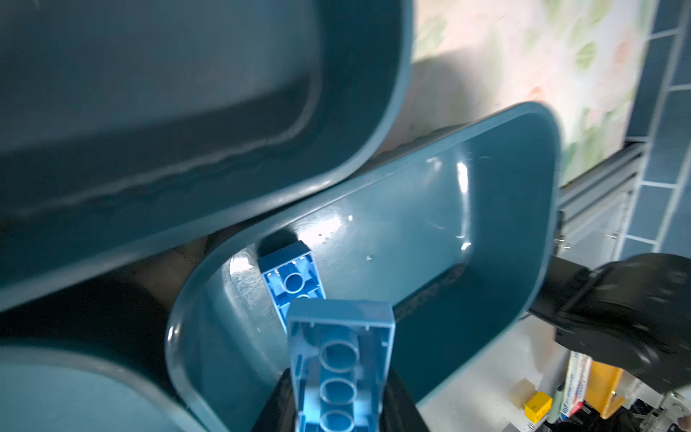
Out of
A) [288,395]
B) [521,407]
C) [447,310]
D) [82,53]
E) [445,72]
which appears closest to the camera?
[288,395]

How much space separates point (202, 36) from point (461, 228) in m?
0.229

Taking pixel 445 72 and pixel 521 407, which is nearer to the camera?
pixel 445 72

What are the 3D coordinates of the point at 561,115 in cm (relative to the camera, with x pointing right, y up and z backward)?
(24.4, 12.2, -26.3)

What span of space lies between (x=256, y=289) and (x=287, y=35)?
0.135 m

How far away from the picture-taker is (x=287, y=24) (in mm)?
121

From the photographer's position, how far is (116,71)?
103mm

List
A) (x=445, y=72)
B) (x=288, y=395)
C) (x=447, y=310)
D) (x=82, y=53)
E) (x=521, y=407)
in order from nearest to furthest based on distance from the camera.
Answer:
(x=288, y=395) → (x=82, y=53) → (x=445, y=72) → (x=447, y=310) → (x=521, y=407)

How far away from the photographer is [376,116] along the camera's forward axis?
0.097 meters

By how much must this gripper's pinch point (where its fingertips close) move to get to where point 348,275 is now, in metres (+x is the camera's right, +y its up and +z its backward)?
(0.010, 0.021, -0.095)

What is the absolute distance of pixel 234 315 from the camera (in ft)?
0.504

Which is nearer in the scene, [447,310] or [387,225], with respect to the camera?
[387,225]

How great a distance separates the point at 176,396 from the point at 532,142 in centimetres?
23.0

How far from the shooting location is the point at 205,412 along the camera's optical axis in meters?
0.097

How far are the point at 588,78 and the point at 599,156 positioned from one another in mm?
119

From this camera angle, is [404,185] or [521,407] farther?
[521,407]

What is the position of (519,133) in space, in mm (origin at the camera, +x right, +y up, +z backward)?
(120, 62, -158)

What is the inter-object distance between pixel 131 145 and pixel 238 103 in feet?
0.170

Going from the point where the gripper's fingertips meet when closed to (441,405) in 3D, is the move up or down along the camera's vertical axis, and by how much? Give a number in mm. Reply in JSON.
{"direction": "down", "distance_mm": 173}

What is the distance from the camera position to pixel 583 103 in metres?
0.273

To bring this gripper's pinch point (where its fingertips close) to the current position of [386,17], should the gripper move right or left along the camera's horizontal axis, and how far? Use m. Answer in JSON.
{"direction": "right", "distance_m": 0.019}

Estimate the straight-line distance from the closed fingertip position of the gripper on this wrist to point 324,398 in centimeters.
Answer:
2.2

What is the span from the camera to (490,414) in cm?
43.9

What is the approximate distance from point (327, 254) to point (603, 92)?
0.378m

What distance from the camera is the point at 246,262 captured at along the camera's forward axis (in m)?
0.149

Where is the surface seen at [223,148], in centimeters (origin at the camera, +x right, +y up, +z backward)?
(-6.0, 4.3, -12.7)

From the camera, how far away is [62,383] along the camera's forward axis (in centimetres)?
7.6
